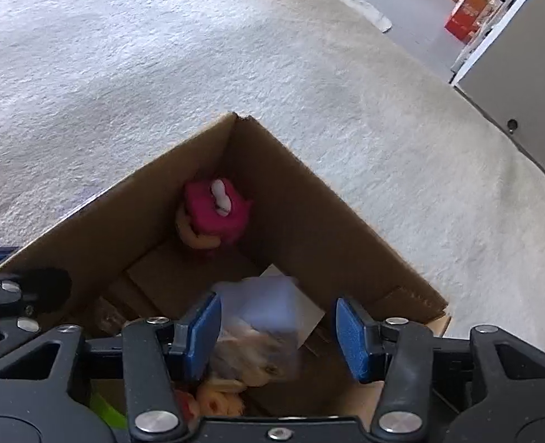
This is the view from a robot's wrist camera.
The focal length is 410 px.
**Question:** If I'm looking through this camera, how far away is the open cardboard box at pixel [295, 175]? Measure in mm. Reply in plain English.
**Answer:** About 204 millimetres from the camera.

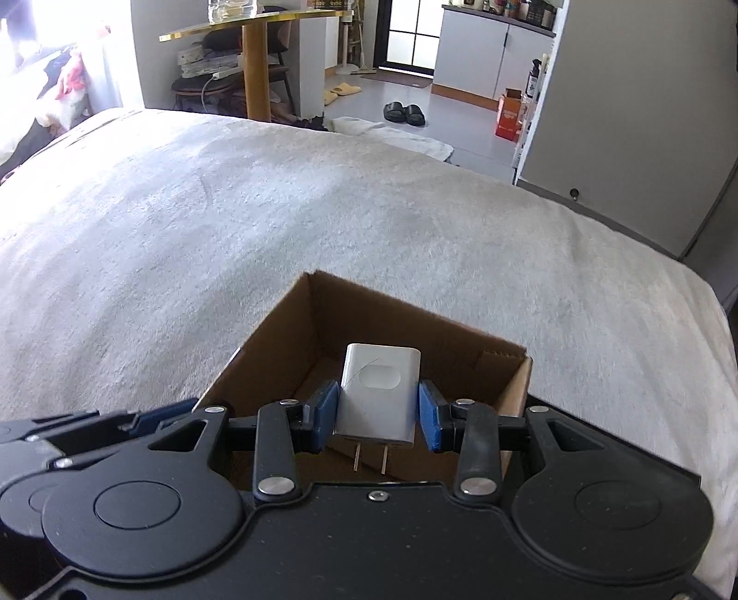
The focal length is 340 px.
**Question:** If I'm looking through this camera, how far away is the white charger at pixel [378, 396]? Measure in mm. Reply in plain English.
**Answer:** About 131 millimetres from the camera.

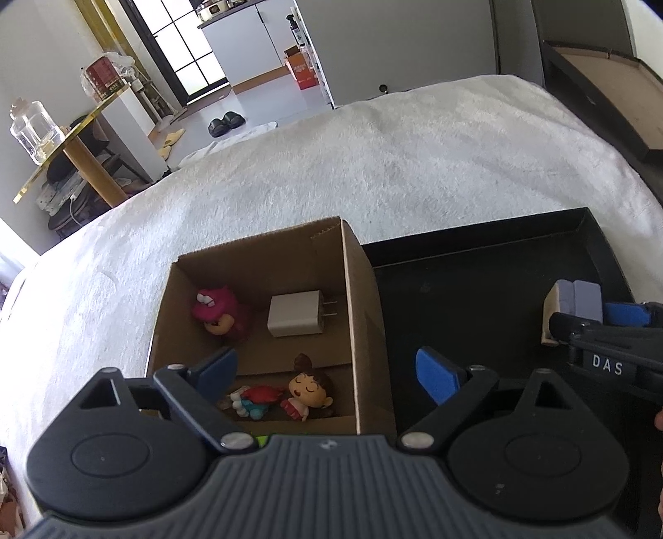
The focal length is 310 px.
**Question:** If I'm looking through this camera, how far away is the red-and-blue toy at pixel [252, 400]? Measure in mm. Reply in plain English.
**Answer:** About 226 millimetres from the camera.

